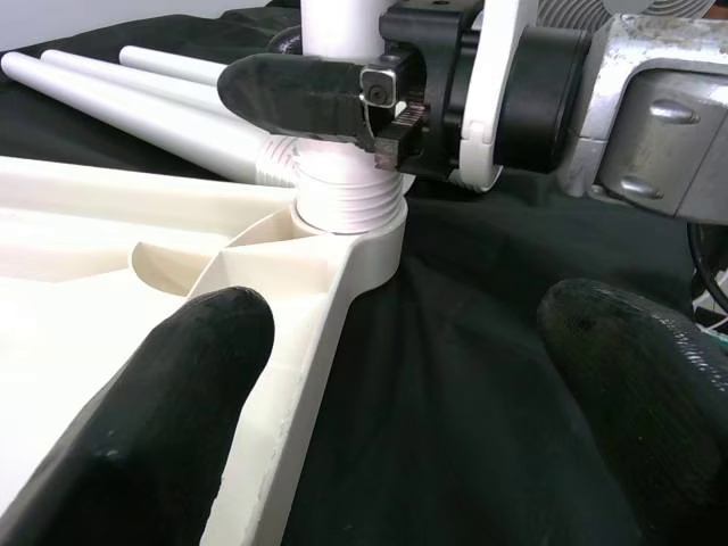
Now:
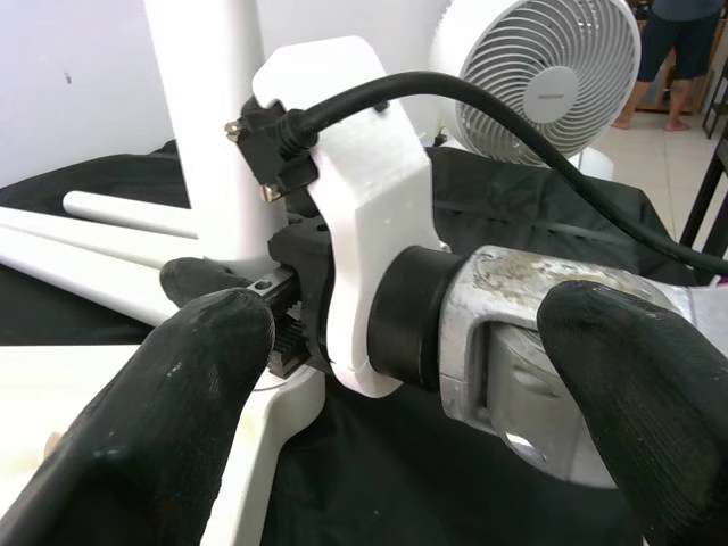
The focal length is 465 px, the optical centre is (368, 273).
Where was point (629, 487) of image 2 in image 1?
on the gripper
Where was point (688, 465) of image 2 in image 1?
on the gripper
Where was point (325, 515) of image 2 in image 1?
[384, 394]
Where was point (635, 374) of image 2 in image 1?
on the gripper
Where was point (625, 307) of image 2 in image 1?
on the gripper
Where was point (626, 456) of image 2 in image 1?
on the gripper
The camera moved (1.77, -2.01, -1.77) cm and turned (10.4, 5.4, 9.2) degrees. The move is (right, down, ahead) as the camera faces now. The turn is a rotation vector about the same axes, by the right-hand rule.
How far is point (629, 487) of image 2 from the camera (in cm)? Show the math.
In image 1: it moves with the camera, so can't triangulate
Depth ≈ 7.2 cm
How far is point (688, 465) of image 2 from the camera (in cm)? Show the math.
In image 1: it moves with the camera, so can't triangulate
Depth ≈ 5.9 cm
